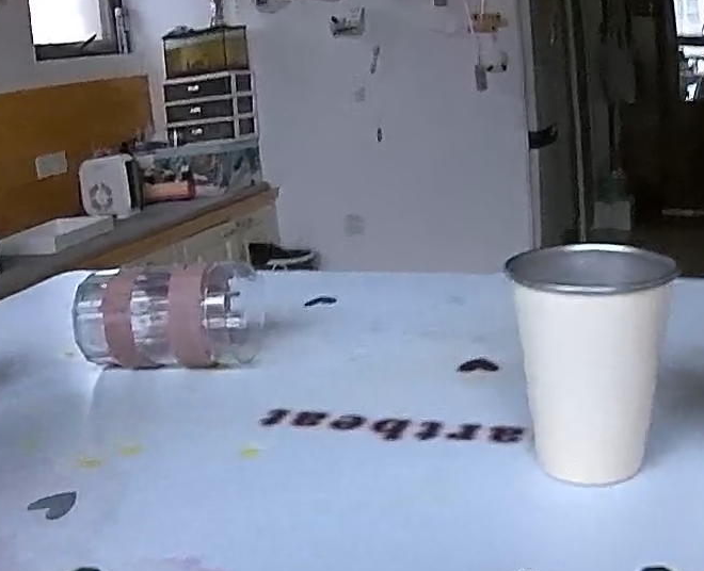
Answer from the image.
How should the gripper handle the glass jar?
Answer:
Gently, and keep it from rolling
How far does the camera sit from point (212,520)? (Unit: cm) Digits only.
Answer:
36.8
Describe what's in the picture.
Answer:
A cream cup with a silvery rim stands on a white table near a clear glass container with pink bands lying on its side, with a counter and small drawers in the background.
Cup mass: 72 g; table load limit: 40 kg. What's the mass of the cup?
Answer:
72 g
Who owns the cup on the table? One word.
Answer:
Unknown
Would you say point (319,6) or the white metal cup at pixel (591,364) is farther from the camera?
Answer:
point (319,6)
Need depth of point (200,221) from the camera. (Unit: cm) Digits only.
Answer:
280.3
